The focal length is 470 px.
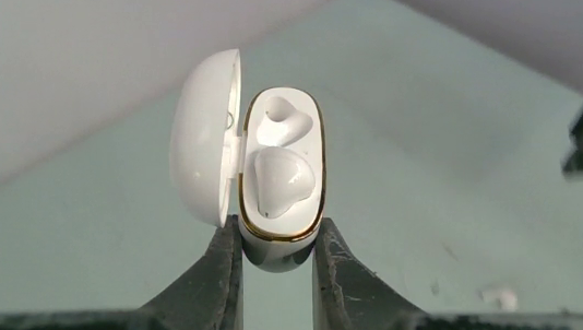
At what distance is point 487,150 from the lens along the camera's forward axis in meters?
0.58

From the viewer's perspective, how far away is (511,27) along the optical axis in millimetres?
706

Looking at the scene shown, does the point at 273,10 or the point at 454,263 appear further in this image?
the point at 273,10

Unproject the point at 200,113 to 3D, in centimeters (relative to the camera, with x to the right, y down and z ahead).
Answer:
(-2.2, -1.3, 11.5)

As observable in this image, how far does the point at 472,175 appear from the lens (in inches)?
21.76

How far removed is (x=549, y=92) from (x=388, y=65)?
22.1 cm

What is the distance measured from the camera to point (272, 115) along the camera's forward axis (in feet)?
0.47

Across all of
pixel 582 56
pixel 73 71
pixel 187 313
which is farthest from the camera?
pixel 582 56

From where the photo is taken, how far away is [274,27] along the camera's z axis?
0.76 meters

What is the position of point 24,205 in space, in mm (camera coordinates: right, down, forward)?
(-323, 49, 565)

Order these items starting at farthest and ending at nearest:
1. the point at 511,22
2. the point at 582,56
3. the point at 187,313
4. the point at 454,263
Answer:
the point at 511,22 → the point at 582,56 → the point at 454,263 → the point at 187,313

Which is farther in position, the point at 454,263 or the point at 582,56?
the point at 582,56

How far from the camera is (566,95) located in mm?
627

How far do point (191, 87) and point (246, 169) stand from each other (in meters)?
0.03

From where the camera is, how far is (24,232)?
54.2 cm

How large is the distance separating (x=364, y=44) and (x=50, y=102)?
1.469ft

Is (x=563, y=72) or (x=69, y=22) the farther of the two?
(x=563, y=72)

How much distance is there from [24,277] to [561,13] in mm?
746

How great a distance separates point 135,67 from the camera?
24.87 inches

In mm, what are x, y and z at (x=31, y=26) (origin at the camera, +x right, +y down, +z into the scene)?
(-286, -151, 514)

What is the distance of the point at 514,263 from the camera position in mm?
477

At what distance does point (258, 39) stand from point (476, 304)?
50.3 cm

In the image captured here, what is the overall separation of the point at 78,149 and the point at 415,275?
17.84 inches
